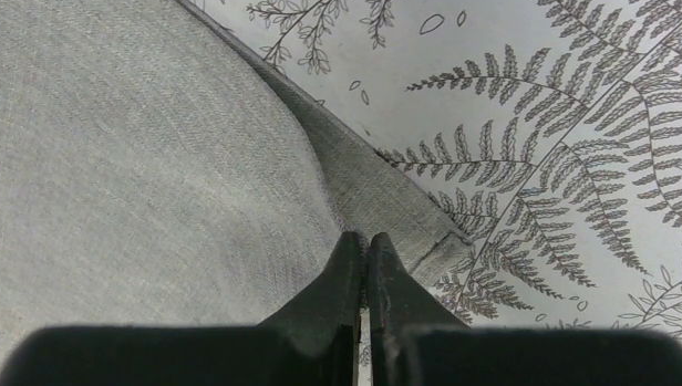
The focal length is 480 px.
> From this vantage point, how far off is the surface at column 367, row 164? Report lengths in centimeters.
about 17.6cm
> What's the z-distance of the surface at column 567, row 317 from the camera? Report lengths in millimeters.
about 179mm
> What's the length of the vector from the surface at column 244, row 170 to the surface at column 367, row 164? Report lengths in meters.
about 0.050m
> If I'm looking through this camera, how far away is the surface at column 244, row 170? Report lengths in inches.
about 7.5in
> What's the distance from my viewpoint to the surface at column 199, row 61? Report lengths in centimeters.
about 17.7cm
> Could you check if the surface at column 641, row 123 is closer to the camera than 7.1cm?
no
